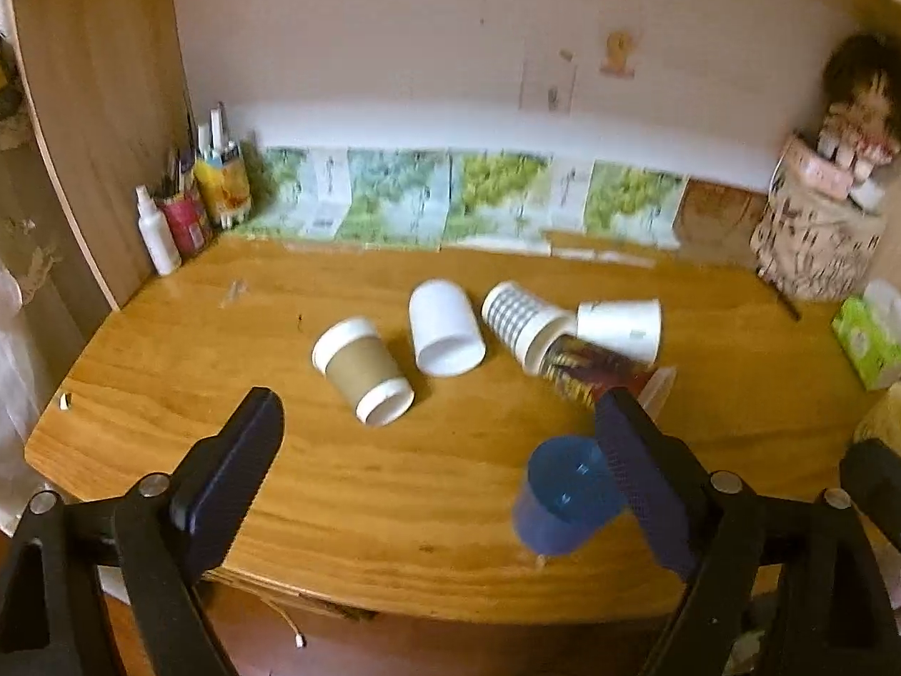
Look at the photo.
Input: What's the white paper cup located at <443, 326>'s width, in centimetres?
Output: Something like 6.3 cm.
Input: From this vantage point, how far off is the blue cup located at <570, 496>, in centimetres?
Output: About 24.0 cm from the camera.
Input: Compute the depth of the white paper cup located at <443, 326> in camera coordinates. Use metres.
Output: 0.408 m or so.
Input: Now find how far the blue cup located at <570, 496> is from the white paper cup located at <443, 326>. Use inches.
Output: Estimated: 8.1 in.
